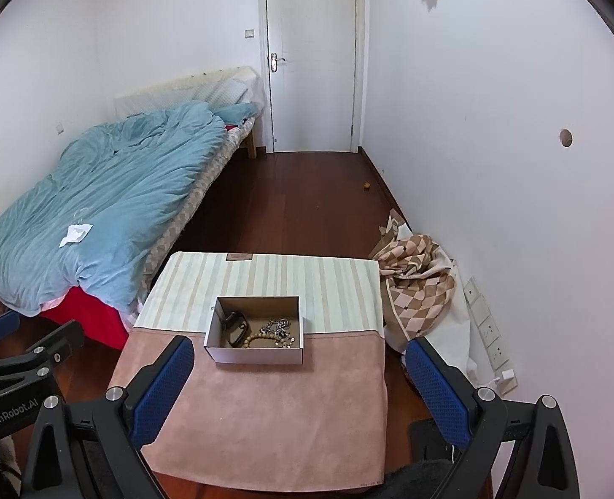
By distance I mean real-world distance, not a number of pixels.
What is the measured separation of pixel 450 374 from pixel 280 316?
19.59 inches

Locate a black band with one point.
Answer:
[234, 330]

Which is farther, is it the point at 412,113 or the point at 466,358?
the point at 412,113

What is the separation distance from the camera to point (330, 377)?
45.0cm

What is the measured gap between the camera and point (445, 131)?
941 millimetres

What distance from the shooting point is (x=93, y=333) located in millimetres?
676

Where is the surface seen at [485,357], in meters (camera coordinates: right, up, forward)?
(0.617, -0.359, 0.678)

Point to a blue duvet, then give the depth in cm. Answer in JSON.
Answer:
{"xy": [90, 206], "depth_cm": 75.2}

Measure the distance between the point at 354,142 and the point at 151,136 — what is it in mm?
1893

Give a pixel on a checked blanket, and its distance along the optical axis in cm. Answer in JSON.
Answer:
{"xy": [419, 286], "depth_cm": 92.5}

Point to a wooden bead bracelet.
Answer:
[273, 337]

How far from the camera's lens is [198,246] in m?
1.428

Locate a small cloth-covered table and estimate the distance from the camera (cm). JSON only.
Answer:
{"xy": [267, 421], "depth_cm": 38.2}

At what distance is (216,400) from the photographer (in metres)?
0.405

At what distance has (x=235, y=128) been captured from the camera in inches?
67.03

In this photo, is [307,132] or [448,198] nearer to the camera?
[448,198]

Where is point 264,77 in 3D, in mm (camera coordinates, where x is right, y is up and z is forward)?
(-372, 1588, 1987)

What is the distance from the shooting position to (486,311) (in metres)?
0.718

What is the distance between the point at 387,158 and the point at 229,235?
1239 mm

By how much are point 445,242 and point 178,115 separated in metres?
1.949

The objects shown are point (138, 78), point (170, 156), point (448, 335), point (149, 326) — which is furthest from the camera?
point (138, 78)

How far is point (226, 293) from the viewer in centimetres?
60.5
